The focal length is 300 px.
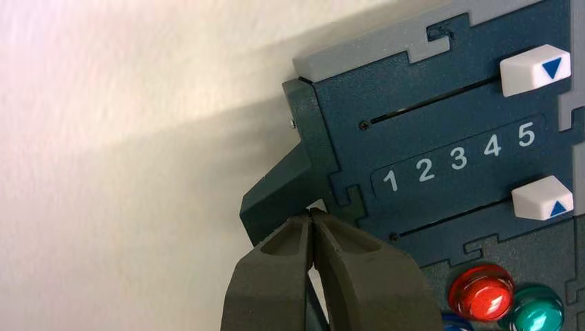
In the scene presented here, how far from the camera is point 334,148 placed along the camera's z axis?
0.414 ft

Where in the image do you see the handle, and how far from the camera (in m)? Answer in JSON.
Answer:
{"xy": [276, 196], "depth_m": 0.130}

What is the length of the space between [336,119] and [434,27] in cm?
5.1

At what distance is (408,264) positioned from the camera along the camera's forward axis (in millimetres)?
79

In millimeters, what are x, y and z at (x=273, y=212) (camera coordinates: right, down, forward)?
(-8, 20, 131)

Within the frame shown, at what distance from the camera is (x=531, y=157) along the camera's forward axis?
0.13 meters

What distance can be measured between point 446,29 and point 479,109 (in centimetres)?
3.5

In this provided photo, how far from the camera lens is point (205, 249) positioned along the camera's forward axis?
0.681ft

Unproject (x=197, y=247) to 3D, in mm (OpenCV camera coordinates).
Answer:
(-65, 56, 207)

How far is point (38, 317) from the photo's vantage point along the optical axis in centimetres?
21.8

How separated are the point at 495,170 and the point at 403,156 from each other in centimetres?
4.4

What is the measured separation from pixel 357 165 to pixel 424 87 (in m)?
0.04

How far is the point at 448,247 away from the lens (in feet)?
0.47

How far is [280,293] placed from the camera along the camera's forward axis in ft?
0.23

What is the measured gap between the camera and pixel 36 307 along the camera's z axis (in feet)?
0.70
